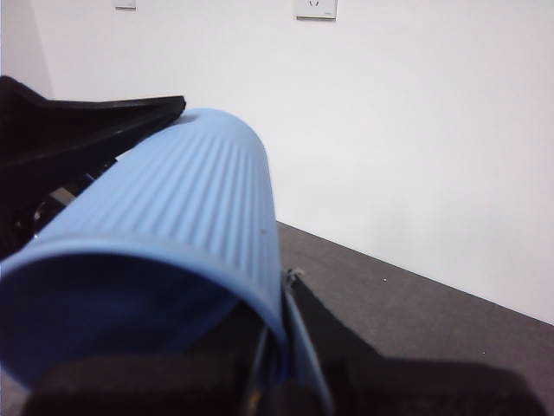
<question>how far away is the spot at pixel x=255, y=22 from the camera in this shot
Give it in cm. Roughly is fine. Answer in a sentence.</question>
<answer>The spot at pixel x=255, y=22 sits 73 centimeters from the camera.</answer>
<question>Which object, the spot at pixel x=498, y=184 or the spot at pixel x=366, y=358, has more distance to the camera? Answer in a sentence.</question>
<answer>Of the spot at pixel x=498, y=184 and the spot at pixel x=366, y=358, the one with the larger depth is the spot at pixel x=498, y=184.</answer>
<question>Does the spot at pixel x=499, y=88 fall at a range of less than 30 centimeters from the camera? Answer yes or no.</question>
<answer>no</answer>
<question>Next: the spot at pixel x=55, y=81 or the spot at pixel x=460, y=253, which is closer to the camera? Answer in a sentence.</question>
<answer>Comparing how far the spot at pixel x=55, y=81 and the spot at pixel x=460, y=253 are from the camera, the nearer is the spot at pixel x=460, y=253.</answer>
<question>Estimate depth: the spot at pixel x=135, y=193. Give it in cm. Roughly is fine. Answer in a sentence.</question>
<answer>The camera depth at the spot at pixel x=135, y=193 is 10 centimeters.</answer>
